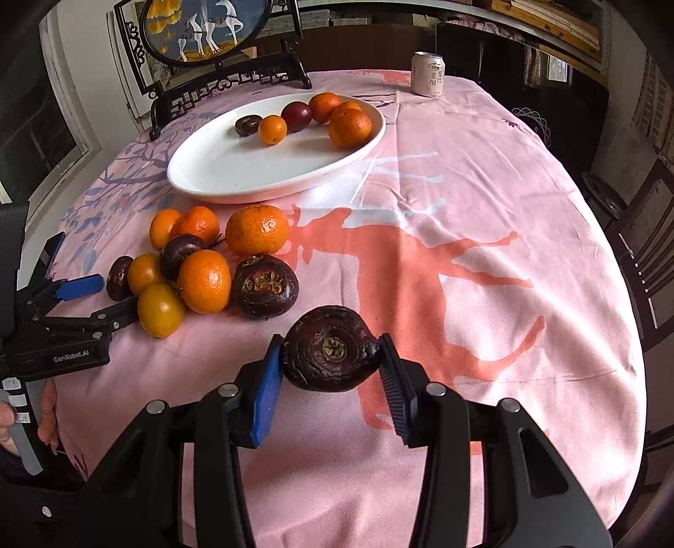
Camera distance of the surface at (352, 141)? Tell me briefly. Close to 9.3 inches.
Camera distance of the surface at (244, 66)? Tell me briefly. Close to 16.7 inches.
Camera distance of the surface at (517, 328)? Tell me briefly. Close to 5.2 inches.
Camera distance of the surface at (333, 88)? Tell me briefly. Close to 16.8 inches.
